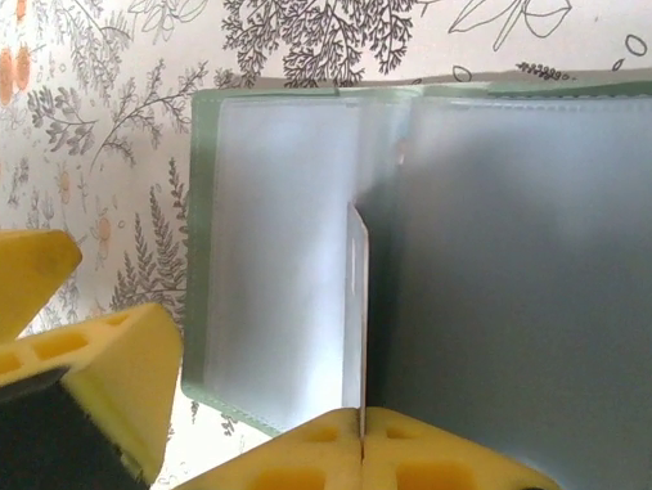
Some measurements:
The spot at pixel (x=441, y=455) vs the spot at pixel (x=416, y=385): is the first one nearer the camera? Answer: Yes.
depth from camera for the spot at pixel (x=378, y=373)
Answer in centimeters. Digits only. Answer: 12.1
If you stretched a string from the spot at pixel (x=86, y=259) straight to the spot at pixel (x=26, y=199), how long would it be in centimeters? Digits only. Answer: 10.7
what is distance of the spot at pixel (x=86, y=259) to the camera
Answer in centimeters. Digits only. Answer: 26.5
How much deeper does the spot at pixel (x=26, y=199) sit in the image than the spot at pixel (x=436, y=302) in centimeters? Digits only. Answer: 22.7
